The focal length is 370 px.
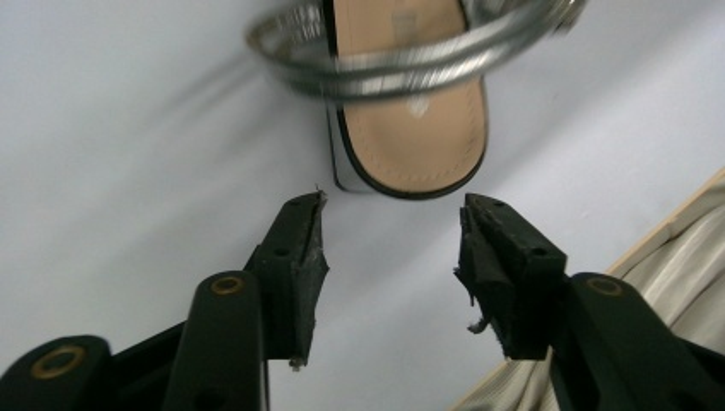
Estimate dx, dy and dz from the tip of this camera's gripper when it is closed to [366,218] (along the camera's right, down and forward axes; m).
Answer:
(-0.008, -0.002, 0.058)

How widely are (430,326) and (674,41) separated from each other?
193mm

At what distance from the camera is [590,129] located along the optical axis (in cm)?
18.5

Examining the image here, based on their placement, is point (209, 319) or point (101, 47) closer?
point (209, 319)

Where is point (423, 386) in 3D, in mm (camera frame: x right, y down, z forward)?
(29, 86, 177)

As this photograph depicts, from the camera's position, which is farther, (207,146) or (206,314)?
(207,146)

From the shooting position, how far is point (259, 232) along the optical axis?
0.543 feet

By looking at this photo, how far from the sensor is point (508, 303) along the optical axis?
0.077 meters

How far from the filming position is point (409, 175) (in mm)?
142

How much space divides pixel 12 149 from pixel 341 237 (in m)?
0.141

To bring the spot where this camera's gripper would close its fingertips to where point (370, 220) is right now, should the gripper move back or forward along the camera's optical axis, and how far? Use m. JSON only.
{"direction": "forward", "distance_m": 0.058}

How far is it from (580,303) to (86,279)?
182 mm

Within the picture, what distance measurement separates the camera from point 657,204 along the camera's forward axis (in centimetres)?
19.1

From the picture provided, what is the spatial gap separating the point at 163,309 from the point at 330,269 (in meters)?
0.075

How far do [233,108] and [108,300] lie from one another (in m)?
0.098

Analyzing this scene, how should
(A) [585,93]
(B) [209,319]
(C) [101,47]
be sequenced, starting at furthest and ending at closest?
1. (A) [585,93]
2. (C) [101,47]
3. (B) [209,319]

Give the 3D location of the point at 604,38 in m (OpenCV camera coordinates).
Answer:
(0.122, -0.084, 0.185)

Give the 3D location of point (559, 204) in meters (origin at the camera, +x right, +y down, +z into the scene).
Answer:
(0.098, -0.001, 0.184)

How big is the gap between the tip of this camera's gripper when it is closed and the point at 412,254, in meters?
0.065

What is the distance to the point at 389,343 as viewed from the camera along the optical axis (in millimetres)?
174

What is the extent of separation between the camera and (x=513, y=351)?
7.8 centimetres

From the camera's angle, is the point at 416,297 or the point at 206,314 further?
the point at 416,297

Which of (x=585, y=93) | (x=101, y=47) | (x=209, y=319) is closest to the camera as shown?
(x=209, y=319)

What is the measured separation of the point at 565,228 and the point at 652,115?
0.075m

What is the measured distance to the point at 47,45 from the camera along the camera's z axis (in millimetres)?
153

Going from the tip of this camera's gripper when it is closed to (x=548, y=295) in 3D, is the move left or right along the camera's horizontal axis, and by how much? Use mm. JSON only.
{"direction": "right", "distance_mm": 28}

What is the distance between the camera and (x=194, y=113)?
6.34 inches
